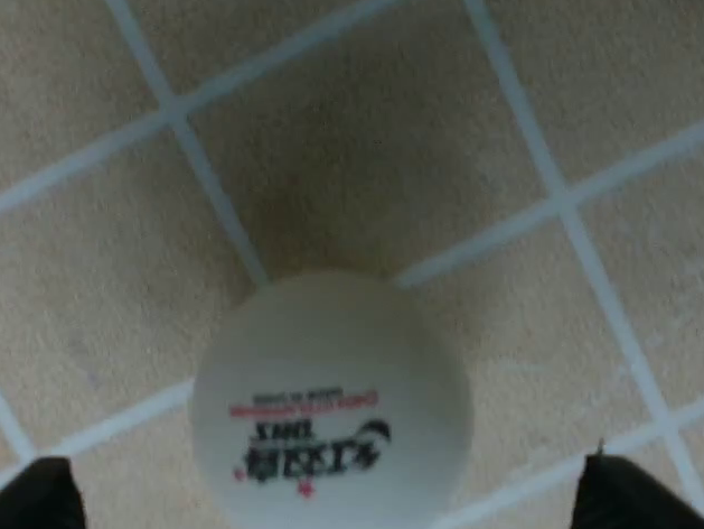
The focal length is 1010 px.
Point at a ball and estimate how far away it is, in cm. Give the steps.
Pixel: (329, 404)
Opposite edges: (221, 510), (436, 334)
Size in pixels = √((436 - 221)² + (510 - 334)²) = 278 px
Physical size ≈ 3.5 cm
Depth = focal length · physical size / size in pixels = 1010 · 3.5 / 278 = 12.7 cm
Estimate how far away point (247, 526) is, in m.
0.128
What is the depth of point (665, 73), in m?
0.150
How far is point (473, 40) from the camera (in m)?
0.149
